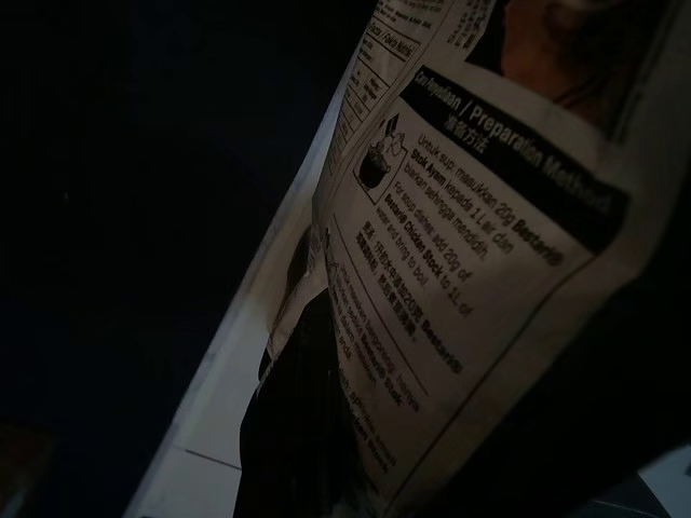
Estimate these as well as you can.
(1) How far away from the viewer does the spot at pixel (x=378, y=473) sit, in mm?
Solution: Roughly 67 mm.
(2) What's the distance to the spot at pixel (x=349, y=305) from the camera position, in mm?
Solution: I'd say 77 mm.
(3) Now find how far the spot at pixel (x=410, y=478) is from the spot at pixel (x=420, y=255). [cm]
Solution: Looks like 3.3 cm.
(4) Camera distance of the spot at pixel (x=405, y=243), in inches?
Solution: It's about 2.8 in away.
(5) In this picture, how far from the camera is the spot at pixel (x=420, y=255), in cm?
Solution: The camera is 6.7 cm from the spot at pixel (x=420, y=255).
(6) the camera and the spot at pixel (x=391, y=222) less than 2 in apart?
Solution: no
